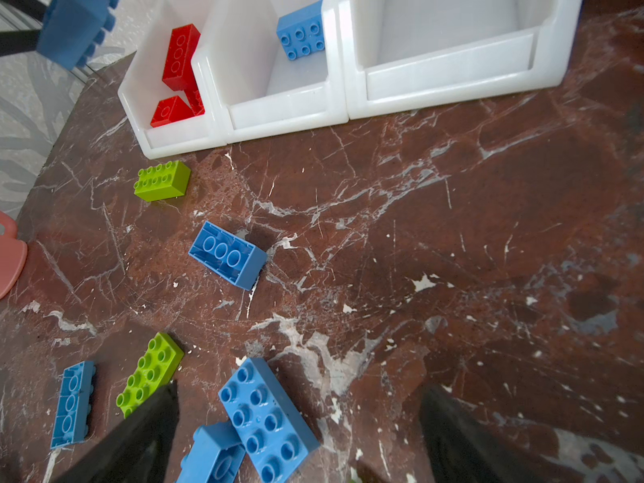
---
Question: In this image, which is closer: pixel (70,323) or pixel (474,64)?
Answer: pixel (474,64)

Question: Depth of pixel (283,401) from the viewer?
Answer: approx. 168 millimetres

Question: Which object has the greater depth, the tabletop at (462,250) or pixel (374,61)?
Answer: pixel (374,61)

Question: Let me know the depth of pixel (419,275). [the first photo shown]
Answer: approx. 179 millimetres

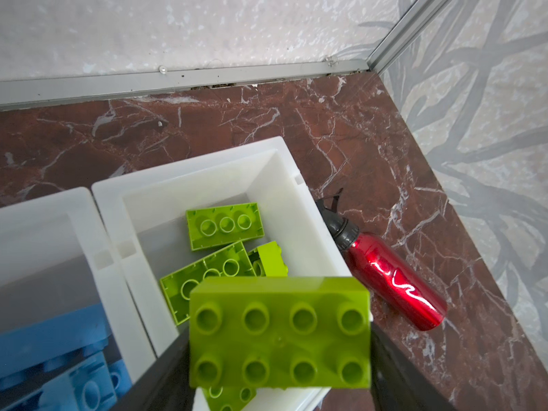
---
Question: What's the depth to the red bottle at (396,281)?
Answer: approx. 228 millimetres

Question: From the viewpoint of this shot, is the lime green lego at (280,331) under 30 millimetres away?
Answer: nope

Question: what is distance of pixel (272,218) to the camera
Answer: approx. 208 millimetres

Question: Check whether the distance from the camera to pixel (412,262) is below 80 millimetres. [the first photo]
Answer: nope

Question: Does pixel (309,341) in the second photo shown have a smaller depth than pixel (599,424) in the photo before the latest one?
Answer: yep

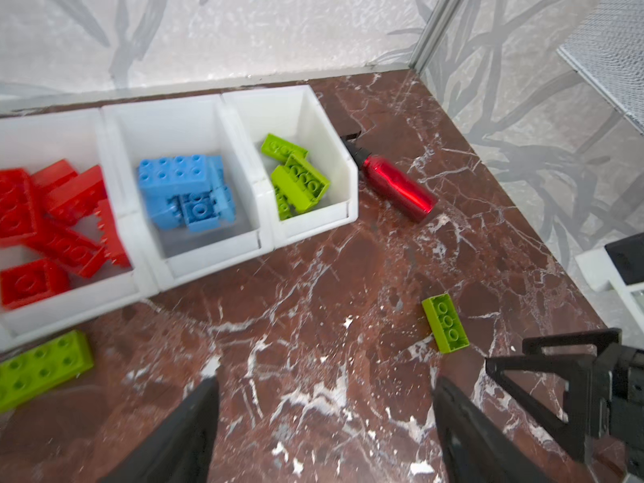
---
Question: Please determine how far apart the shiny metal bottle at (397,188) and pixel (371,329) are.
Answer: approx. 190 millimetres

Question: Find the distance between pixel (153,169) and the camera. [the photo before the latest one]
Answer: approx. 128 millimetres

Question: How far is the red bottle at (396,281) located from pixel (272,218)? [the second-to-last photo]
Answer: approx. 140 millimetres

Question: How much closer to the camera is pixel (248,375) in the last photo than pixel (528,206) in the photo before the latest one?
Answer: 79 millimetres

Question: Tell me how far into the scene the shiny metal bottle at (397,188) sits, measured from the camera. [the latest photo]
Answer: approx. 394 millimetres

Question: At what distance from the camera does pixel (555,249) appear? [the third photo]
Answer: approx. 526 millimetres

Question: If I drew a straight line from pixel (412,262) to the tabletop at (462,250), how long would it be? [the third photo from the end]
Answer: approx. 29 millimetres

